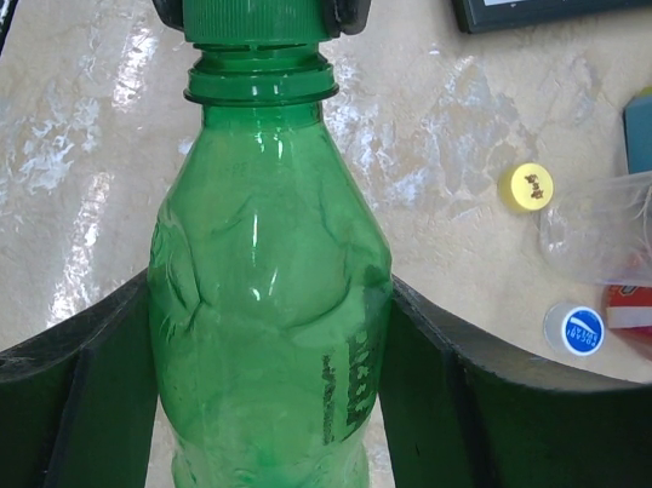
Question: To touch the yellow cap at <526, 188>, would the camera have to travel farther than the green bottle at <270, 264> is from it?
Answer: yes

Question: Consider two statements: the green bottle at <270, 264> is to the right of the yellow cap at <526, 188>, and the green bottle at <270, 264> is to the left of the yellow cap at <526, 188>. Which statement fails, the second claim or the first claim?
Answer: the first claim

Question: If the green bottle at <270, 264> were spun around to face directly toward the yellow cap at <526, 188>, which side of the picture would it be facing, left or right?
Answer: right

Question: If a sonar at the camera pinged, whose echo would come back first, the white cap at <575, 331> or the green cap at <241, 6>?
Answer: the green cap

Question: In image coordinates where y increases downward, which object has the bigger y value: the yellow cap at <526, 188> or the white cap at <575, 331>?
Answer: the white cap

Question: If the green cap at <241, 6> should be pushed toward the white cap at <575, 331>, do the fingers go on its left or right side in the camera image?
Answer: left

